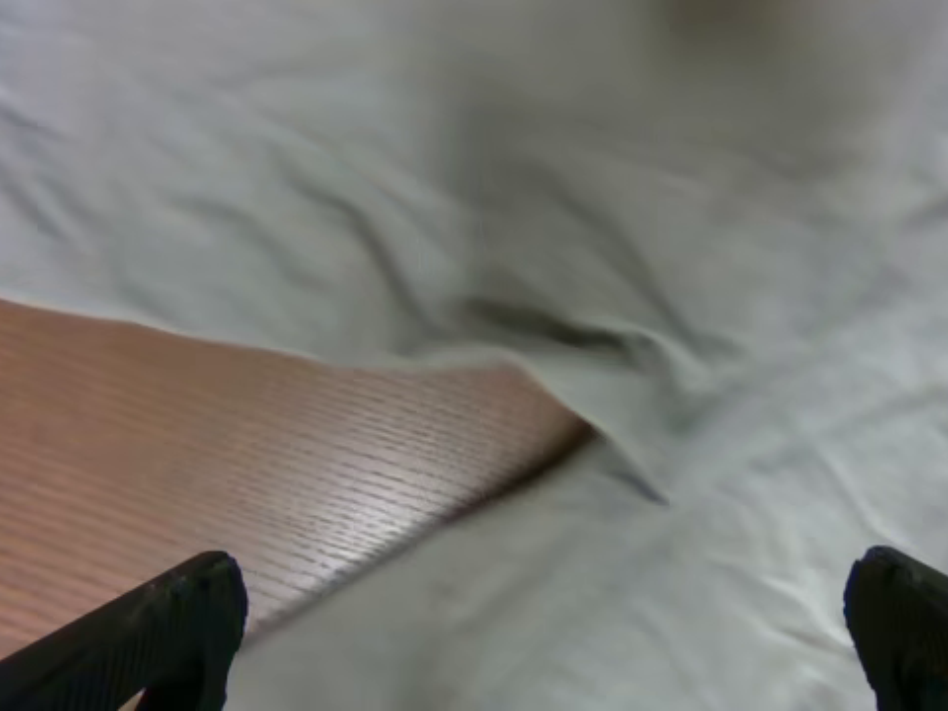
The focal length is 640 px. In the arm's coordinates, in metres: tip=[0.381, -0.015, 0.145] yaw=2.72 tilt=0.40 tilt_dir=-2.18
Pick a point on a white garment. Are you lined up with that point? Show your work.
White garment: at (790, 218)
Going straight down, the gripper lands at: (514, 419)
Error right in the image ≈ 0.107 m
Error up in the image ≈ 0.080 m
Image right, in the arm's axes = (cos(yaw), sin(yaw)) = (cos(2.72), sin(2.72)) = (-0.912, 0.409)
Image up, in the arm's axes = (-sin(yaw), cos(yaw)) = (-0.409, -0.912)
Move = error right × image right + error up × image up = 0.107 × (-0.912, 0.409) + 0.080 × (-0.409, -0.912) = (-0.130, -0.029) m
New position = tip + move = (0.381, -0.015) + (-0.130, -0.029) = (0.251, -0.044) m
Length of the move = √((-0.130)² + (-0.029)²) = 0.133 m
Lined up (within 0.02 m)? 0.133 ≥ 0.02, so no
